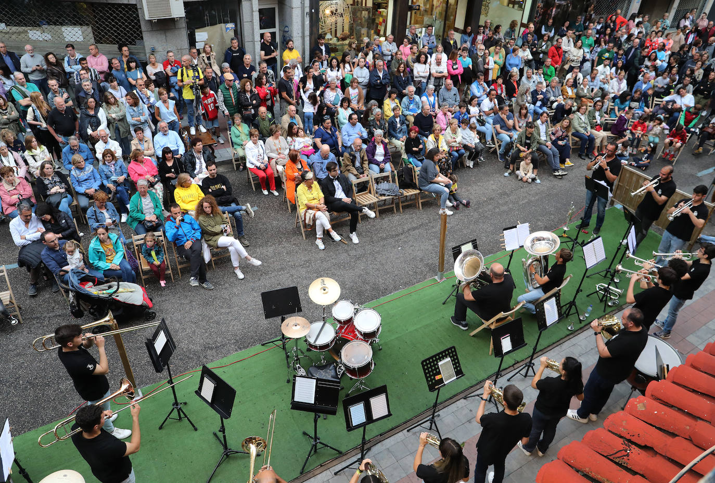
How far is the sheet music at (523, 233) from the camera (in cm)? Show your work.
Edges: (519, 224), (522, 246)
Real size ≈ 34.2 cm
Size in the image = √((522 − 519)² + (246 − 224)²) = 22 px
Focal length ≈ 490 px
Distance = focal length × real size ÷ size in the image = 490 × 34.2 ÷ 22 = 761.7 cm
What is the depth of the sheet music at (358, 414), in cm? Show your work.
Edges: (355, 404), (358, 424)
Real size ≈ 20.7 cm
Size in the image = √((358 − 355)² + (424 − 404)²) = 20 px
Distance = focal length × real size ÷ size in the image = 490 × 20.7 ÷ 20 = 507.1 cm
